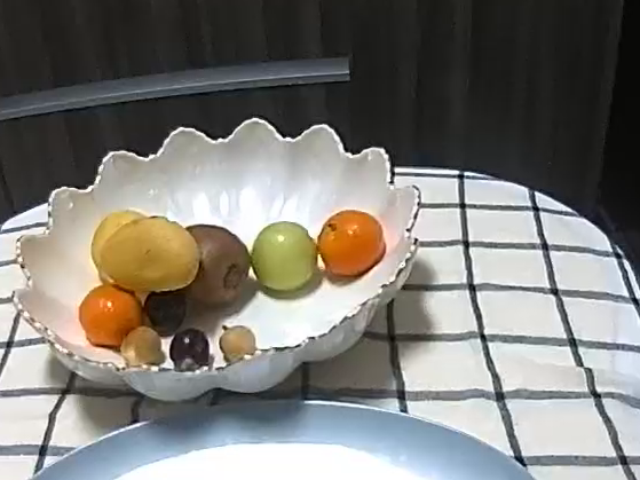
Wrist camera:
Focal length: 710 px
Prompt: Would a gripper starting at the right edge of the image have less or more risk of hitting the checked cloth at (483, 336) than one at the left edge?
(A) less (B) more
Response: B

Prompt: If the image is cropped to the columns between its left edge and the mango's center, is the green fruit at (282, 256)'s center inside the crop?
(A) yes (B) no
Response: B

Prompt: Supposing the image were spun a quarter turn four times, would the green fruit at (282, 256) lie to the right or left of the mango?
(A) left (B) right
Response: B

